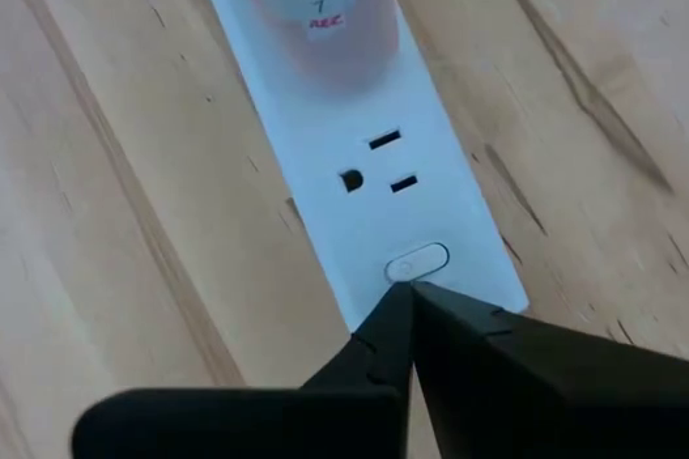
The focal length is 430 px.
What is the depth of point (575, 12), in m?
0.146
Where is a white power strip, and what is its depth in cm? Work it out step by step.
Position in the image: (339, 132)
Endpoints: (287, 182), (446, 115)
Apparent span = sqrt((446 - 287)^2 + (182 - 115)^2) = 173 px
True span: about 4.3 cm
Distance = focal length * true span / apparent span = 430 * 4.3 / 173 = 10.7 cm
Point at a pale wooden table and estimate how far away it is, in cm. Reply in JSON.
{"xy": [103, 224], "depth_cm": 14.8}
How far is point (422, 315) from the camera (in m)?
0.088
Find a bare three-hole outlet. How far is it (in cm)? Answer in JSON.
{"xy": [375, 164], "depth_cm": 10.4}
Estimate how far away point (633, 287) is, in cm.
13.8
